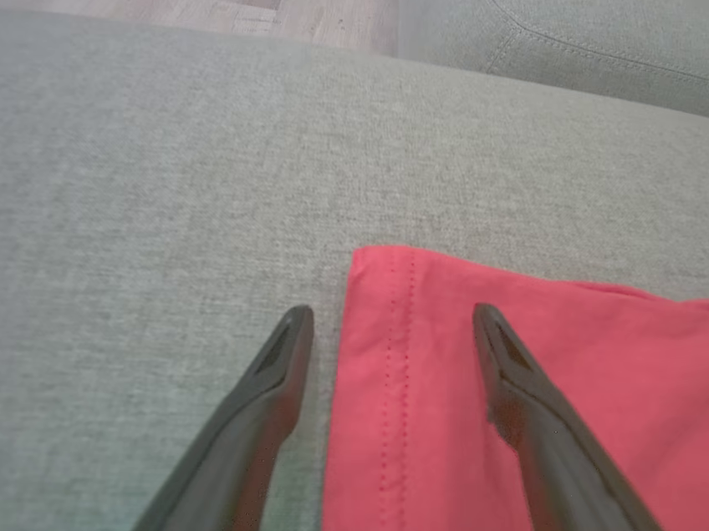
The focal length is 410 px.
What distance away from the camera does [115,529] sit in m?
0.082

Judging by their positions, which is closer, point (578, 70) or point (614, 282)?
point (614, 282)

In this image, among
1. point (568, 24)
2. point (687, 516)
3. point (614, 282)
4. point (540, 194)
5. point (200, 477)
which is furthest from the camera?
point (568, 24)

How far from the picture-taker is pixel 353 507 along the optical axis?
3.26 inches

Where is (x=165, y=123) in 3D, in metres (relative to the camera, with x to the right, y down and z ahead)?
(-0.068, -0.051, 0.156)

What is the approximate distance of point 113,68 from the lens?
0.576 ft

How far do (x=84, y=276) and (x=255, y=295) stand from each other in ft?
0.149

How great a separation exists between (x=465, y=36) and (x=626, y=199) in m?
0.292

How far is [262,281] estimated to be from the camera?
0.386ft

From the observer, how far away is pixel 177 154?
0.146 m

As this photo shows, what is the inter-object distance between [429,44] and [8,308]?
0.458 metres

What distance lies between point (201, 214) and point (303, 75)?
0.093 metres

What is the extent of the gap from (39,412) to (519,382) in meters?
0.105

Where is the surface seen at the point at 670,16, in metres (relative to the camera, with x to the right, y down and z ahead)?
(0.289, -0.231, 0.351)

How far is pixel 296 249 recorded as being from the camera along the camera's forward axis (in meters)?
0.126

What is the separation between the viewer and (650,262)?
0.135 metres

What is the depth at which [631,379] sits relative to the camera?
0.341ft

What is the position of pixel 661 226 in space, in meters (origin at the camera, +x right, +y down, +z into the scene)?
(0.119, -0.015, 0.148)

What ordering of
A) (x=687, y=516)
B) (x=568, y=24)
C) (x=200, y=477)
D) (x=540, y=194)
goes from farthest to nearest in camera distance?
(x=568, y=24)
(x=540, y=194)
(x=687, y=516)
(x=200, y=477)

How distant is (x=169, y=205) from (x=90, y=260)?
27 mm

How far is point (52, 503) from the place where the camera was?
0.276ft

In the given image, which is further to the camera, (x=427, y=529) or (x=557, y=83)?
(x=557, y=83)

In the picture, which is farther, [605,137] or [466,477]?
[605,137]
